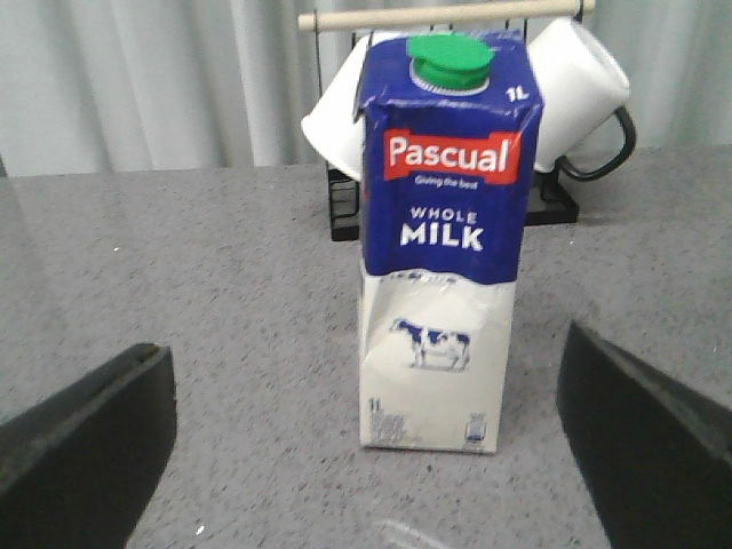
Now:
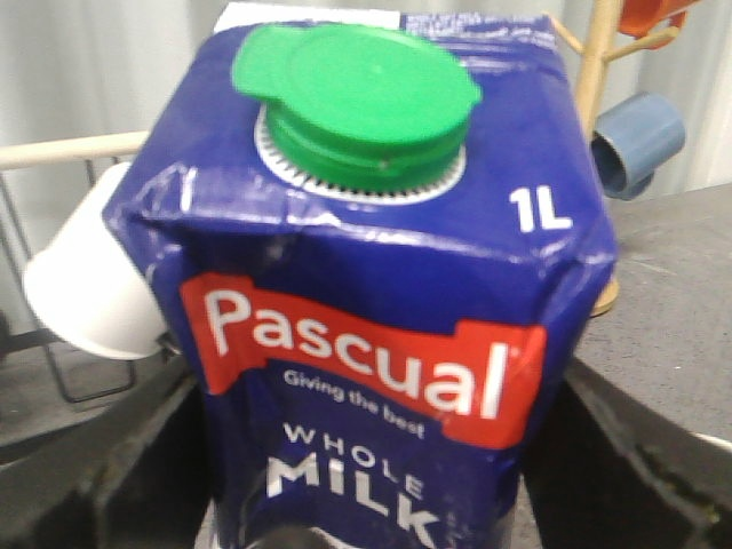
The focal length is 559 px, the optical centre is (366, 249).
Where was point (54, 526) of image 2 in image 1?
on the gripper
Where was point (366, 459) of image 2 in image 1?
moved
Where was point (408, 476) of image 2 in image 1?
moved
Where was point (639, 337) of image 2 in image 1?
out of view
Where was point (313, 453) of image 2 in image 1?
moved
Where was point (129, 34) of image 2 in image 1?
out of view
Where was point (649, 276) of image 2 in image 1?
out of view
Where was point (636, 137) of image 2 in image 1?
out of view
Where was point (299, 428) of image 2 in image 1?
moved
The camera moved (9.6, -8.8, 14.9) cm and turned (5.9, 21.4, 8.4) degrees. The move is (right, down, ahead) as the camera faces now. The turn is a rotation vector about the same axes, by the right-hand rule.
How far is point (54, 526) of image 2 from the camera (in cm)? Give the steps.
Match in image 1: it moves with the camera, so can't triangulate
Depth ≈ 6.2 cm
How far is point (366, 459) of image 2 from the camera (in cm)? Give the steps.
Match in image 1: it moved, so can't triangulate
Depth ≈ 8.5 cm
